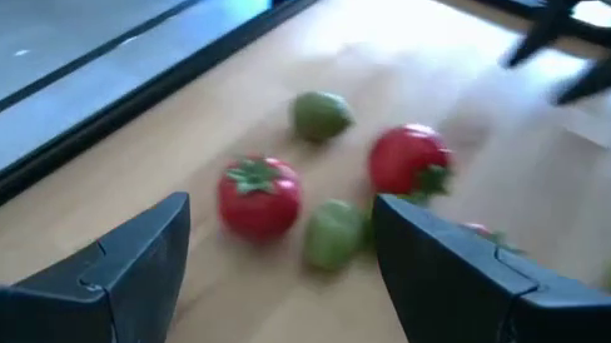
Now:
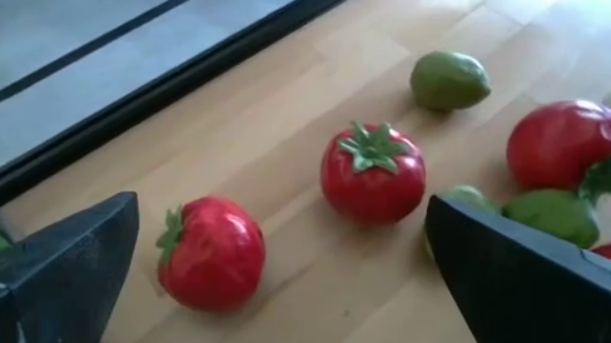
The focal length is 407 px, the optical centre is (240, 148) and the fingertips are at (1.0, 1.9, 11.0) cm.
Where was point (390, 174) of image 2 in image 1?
[269, 195]
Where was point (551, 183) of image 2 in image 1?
[396, 190]
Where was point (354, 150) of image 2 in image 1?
[239, 178]
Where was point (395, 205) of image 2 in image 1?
[277, 222]
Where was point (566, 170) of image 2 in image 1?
[405, 179]
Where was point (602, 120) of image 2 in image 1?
[425, 138]
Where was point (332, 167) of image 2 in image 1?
[223, 194]
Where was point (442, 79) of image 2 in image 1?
[313, 115]
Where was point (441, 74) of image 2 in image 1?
[312, 111]
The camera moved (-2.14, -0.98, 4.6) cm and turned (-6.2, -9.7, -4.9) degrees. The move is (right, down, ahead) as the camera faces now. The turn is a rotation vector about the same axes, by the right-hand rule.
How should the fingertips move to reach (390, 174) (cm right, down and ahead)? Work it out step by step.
Same point in image 1: (269, 195)
Lens distortion: small
Without the rotation = (269, 195) rotated by (6.2, 9.7, 4.9) degrees = (337, 157)
Disparity in x = 337 - 390 = -53 px
Pixels from centre = 337 - 240 = 97 px
Depth = (focal length · move right - pixels from centre · move ahead) / disparity = (407 · (-2.14) - 97 · 4.6) / (-53) = (-870.98 - 446.2) / (-53) = -1317.18 / (-53) = 24.9 cm
Right of the camera = (x - centre x) · depth / focal length = (390 - 240) · 24.9 / 407 = 9.2 cm
Down from the camera = (y - centre y) · depth / focal length = (174 - 148) · 24.9 / 407 = 1.6 cm
From the fingertips = (right, down, depth) - fingertips = (9.2, 1.6, 24.9) - (1.0, 1.9, 11.0) = (8.2, -0.3, 13.9) cm
Between the fingers? no
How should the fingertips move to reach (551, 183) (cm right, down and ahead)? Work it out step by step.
Same point in image 1: (396, 190)
Lens distortion: small
Without the rotation = (396, 190) rotated by (6.2, 9.7, 4.9) degrees = (477, 165)
Disparity in x = 477 - 551 = -74 px
Pixels from centre = 477 - 240 = 237 px
Depth = (focal length · move right - pixels from centre · move ahead) / disparity = (407 · (-2.14) - 237 · 4.6) / (-74) = (-870.98 - 1090.2) / (-74) = -1961.18 / (-74) = 26.5 cm
Right of the camera ≈ 20.6 cm
Down from the camera ≈ 2.3 cm
From the fingertips = (right, down, depth) - fingertips = (20.6, 2.3, 26.5) - (1.0, 1.9, 11.0) = (19.6, 0.4, 15.5) cm
Between the fingers? no
